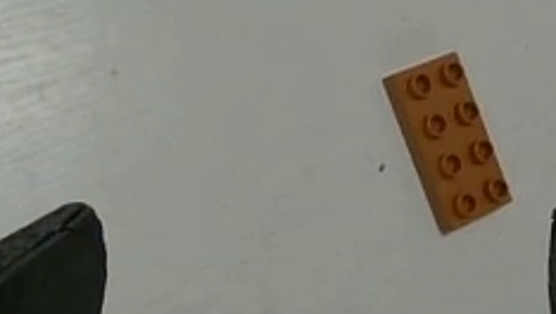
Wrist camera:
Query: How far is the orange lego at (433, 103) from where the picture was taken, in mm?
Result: 359 millimeters
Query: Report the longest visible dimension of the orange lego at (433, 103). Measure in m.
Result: 0.062 meters
